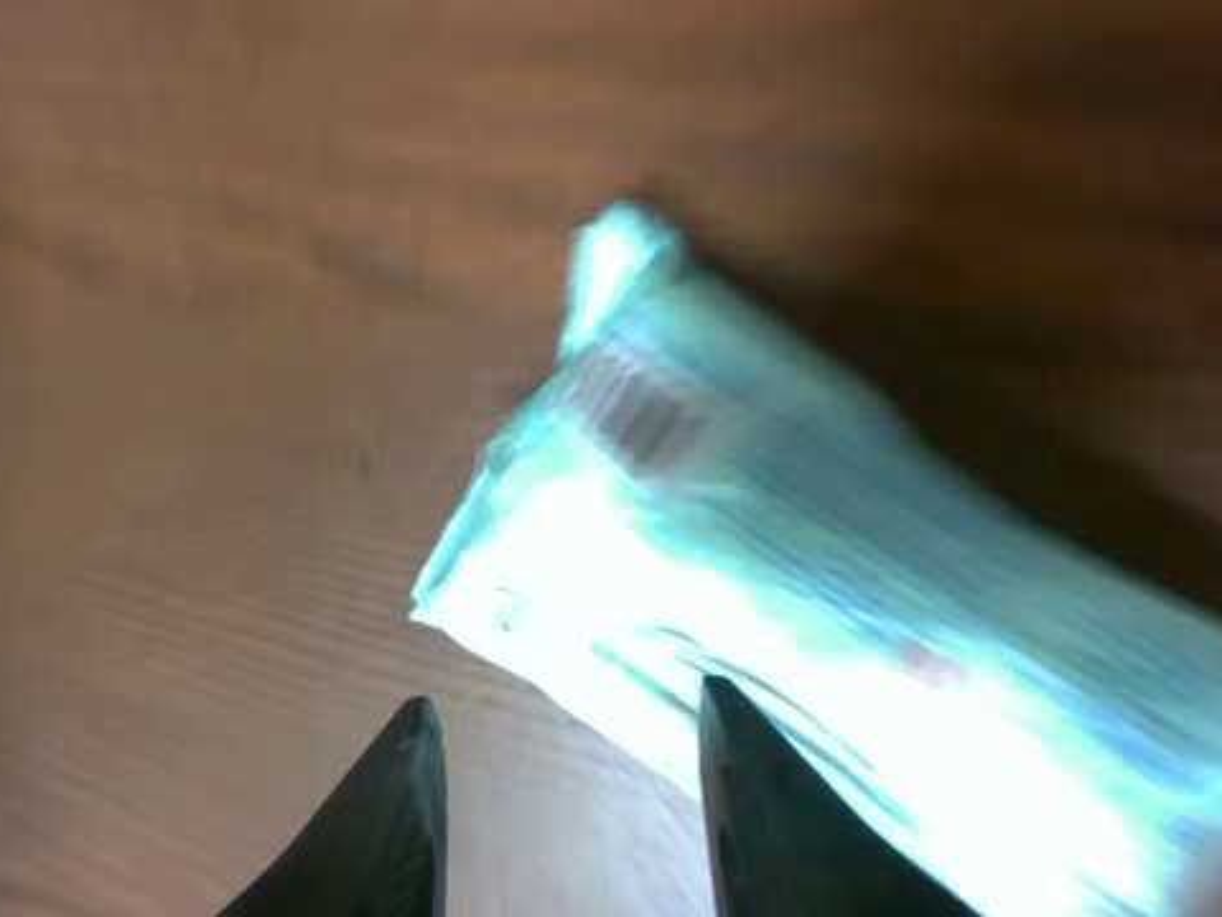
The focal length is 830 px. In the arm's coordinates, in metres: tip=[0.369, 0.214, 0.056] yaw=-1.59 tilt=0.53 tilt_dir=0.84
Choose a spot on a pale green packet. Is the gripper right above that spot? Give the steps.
Pale green packet: at (714, 523)
Where the gripper would land: (654, 647)
Gap right in the image ≈ 0.011 m
Gap up in the image ≈ 0.021 m
Image right, in the arm's axes = (cos(yaw), sin(yaw)) = (cos(-1.59), sin(-1.59)) = (-0.019, -1.000)
Image up, in the arm's axes = (-sin(yaw), cos(yaw)) = (1.000, -0.019)
Move = gap right × image right + gap up × image up = 0.011 × (-0.019, -1.000) + 0.021 × (1.000, -0.019) = (0.021, -0.011) m
New position = tip + move = (0.369, 0.214) + (0.021, -0.011) = (0.390, 0.203) m
Length of the move = √(0.021² + (-0.011)²) = 0.024 m
Lined up (within 0.02 m)? 0.024 ≥ 0.02, so no
